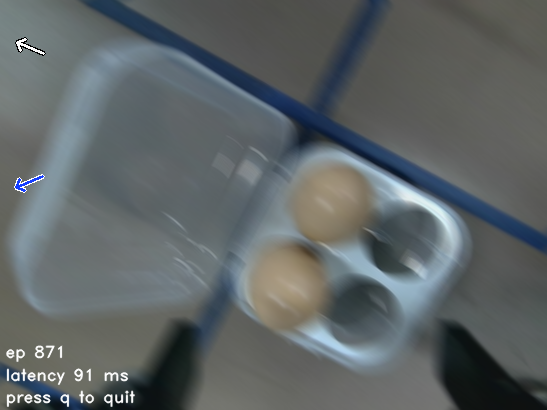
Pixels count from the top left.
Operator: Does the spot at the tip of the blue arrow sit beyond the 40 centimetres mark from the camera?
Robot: No
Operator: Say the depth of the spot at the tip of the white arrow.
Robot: 21.8 centimetres
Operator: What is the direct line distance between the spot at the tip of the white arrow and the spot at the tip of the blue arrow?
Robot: 8.2 centimetres
